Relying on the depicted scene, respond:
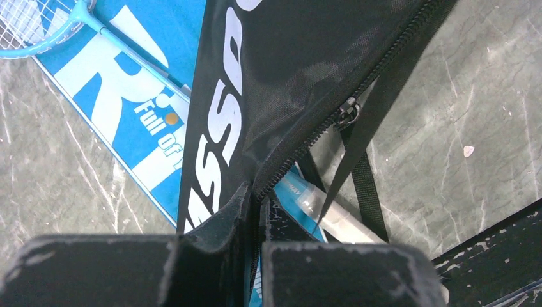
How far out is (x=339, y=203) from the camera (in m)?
0.266

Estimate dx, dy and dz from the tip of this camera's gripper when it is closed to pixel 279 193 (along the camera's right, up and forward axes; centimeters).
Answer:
(1.4, -1.7, 9.9)

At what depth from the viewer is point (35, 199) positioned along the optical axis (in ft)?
1.025

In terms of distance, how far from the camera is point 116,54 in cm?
25.3

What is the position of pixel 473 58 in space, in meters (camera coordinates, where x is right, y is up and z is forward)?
(0.170, 0.081, 0.227)

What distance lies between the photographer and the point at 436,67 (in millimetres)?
232

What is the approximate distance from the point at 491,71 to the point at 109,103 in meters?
0.339

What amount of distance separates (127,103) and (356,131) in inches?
8.42

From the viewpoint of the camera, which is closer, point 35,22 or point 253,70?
point 253,70

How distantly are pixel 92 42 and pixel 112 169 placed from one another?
0.413ft

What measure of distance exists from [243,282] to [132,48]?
9.78 inches

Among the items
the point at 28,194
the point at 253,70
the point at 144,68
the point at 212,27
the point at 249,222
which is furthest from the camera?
the point at 28,194

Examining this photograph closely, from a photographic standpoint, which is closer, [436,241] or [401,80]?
[401,80]

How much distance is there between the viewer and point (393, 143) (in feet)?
0.817

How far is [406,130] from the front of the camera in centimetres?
24.5

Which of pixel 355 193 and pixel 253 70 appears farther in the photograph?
pixel 355 193

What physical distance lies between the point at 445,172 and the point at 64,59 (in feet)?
1.212

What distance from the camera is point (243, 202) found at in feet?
0.358

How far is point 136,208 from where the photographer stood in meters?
0.297

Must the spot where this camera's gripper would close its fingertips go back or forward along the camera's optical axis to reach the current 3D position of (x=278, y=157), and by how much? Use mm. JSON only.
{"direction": "back", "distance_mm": 19}

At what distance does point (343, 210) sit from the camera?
248 millimetres

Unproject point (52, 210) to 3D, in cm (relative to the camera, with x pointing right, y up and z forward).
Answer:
(-24.9, -6.3, 31.2)

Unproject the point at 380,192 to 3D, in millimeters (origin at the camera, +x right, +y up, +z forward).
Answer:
(104, -35, 259)

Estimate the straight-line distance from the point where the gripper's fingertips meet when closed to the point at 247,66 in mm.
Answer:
77

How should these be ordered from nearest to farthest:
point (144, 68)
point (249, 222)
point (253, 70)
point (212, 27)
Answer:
1. point (249, 222)
2. point (253, 70)
3. point (212, 27)
4. point (144, 68)

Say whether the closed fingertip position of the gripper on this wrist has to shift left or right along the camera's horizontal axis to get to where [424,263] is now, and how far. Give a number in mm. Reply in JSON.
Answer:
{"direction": "right", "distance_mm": 25}

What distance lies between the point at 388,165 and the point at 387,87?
0.071 m
